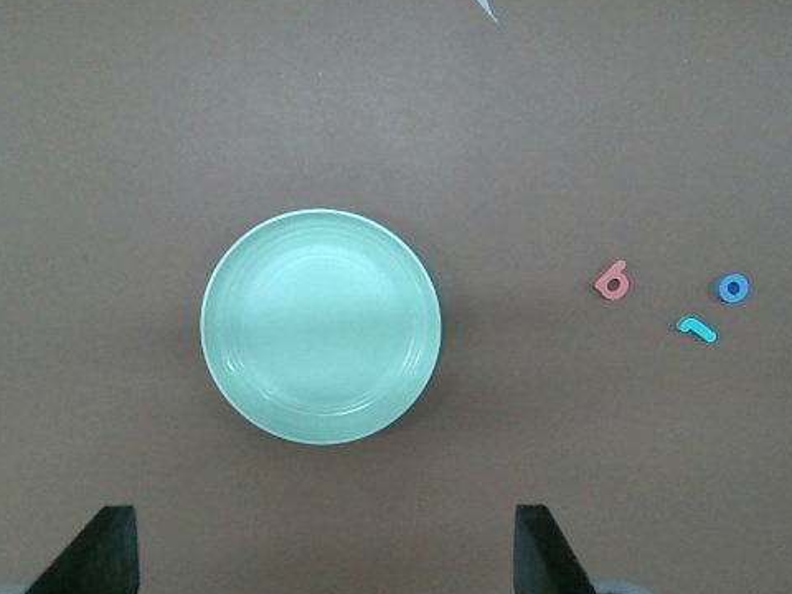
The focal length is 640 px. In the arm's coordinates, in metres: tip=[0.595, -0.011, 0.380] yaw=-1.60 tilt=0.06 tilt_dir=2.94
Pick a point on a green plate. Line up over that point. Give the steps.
Green plate: pixel (322, 327)
Going straight down, the gripper lands at: (360, 282)
Error right in the picture ≈ -0.034 m
Error up in the picture ≈ -0.038 m
Picture right, in the arm's axes = (cos(yaw), sin(yaw)) = (cos(-1.60), sin(-1.60)) = (-0.029, -1.000)
Picture up, in the arm's axes = (-sin(yaw), cos(yaw)) = (1.000, -0.029)
Move = error right × picture right + error up × picture up = -0.034 × (-0.029, -1.000) + (-0.038) × (1.000, -0.029) = (-0.037, 0.035) m
Goal = tip + move = (0.595, -0.011) + (-0.037, 0.035) = (0.558, 0.024) m
Distance to move = √((-0.037)² + 0.035²) = 0.051 m
Lined up before the move (within 0.02 m)? 0.051 ≥ 0.02, so no
